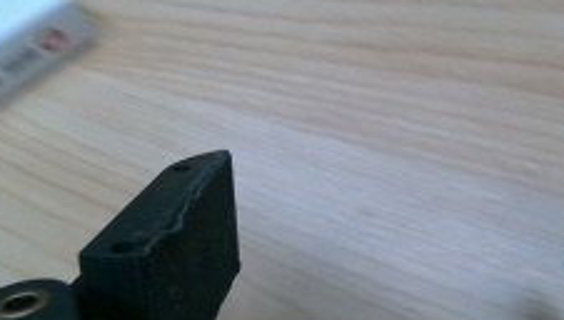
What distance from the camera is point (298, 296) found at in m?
0.12

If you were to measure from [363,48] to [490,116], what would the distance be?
41mm

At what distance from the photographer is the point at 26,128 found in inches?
6.11

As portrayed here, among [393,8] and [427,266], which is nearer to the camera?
[427,266]

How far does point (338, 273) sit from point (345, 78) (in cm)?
5.6

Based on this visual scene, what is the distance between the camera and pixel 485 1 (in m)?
0.16

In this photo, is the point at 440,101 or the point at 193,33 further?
the point at 193,33

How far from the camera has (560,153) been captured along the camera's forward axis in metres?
0.12

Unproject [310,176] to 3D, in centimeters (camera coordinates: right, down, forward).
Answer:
(0.8, 0.4, 13.4)

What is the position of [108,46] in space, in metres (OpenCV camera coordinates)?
(-0.049, -0.033, 0.168)

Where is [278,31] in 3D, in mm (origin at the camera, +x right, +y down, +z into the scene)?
(0, -37, 161)

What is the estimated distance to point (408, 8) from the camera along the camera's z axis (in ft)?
0.52

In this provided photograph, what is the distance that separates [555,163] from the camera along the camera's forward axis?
124mm

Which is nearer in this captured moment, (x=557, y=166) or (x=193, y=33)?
(x=557, y=166)

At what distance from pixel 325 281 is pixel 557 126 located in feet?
0.23

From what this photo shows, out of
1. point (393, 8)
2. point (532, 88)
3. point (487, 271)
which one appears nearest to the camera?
point (487, 271)

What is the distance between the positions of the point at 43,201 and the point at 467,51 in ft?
0.38

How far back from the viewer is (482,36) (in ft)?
0.49

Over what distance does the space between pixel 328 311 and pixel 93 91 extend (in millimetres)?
91

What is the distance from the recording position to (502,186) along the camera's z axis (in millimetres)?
124

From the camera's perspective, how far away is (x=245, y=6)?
168mm

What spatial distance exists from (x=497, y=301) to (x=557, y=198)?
0.03 metres

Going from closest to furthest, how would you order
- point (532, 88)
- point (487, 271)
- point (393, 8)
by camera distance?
point (487, 271) < point (532, 88) < point (393, 8)
